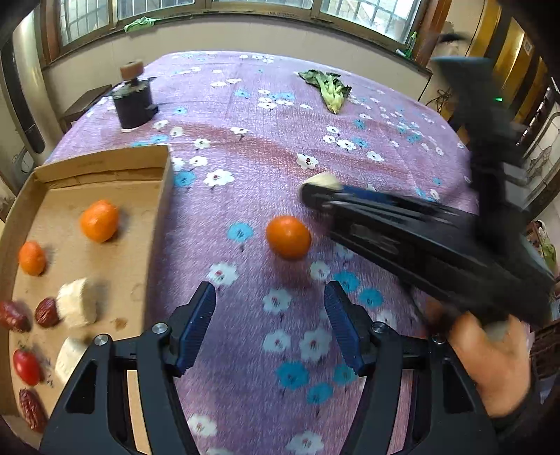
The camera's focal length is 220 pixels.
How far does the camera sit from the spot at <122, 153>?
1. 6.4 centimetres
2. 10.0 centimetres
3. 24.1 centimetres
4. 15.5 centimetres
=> 4.
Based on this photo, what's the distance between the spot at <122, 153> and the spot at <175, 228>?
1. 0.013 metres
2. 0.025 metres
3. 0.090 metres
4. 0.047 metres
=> 3.
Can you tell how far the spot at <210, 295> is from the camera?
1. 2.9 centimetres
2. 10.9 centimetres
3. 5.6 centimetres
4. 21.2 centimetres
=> 2.
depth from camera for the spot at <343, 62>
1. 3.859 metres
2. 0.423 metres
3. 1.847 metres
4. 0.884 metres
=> 4.
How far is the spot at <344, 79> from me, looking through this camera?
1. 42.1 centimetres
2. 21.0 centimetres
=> 1.
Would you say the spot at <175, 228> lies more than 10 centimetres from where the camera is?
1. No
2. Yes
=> 2.
